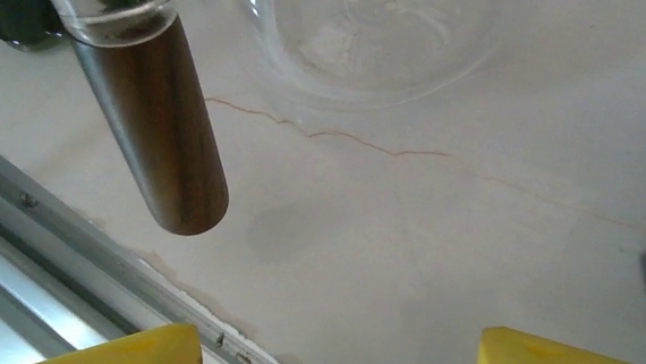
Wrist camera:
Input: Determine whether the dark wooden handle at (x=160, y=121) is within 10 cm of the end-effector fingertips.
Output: Yes
